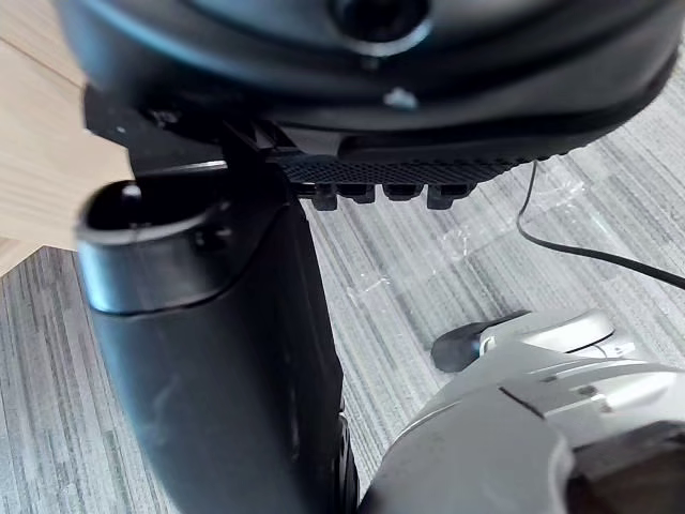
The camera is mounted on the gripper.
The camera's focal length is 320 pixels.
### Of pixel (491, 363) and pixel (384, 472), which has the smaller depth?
Pixel (384, 472).

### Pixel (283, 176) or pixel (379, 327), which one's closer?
Pixel (283, 176).

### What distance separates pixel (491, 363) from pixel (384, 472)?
~6.5 centimetres.

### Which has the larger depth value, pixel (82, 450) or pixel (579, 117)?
Pixel (82, 450).

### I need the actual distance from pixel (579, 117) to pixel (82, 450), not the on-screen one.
~109.2 centimetres.

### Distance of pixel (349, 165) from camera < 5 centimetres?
No.

